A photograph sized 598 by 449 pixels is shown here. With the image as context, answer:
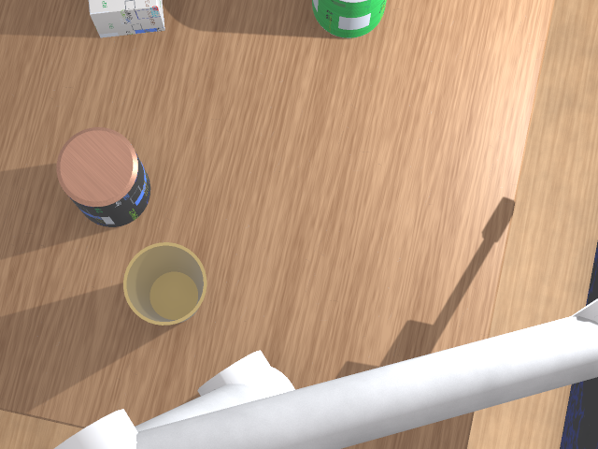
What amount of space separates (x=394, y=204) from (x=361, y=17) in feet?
0.61

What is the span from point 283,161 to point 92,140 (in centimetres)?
20.4

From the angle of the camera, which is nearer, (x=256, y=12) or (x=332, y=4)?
(x=332, y=4)

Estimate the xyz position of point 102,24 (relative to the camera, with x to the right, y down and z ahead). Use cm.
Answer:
(-19.3, -19.6, 125.1)

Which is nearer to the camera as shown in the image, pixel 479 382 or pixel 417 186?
pixel 479 382

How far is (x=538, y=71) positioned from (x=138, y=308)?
1.528 feet

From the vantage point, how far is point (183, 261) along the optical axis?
1196 mm

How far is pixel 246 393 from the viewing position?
3.477 feet

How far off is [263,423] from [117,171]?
0.34 metres

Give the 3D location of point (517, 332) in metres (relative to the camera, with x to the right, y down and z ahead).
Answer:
(0.165, 0.082, 0.963)

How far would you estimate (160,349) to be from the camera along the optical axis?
1.23 meters

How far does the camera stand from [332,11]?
1.22m

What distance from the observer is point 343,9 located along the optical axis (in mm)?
1206

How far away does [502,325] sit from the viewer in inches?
75.79

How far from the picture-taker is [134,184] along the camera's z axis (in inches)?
45.45

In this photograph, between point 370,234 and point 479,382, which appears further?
point 370,234

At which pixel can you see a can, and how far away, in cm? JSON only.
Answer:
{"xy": [104, 177], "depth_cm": 114.9}

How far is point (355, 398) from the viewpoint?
91.6cm
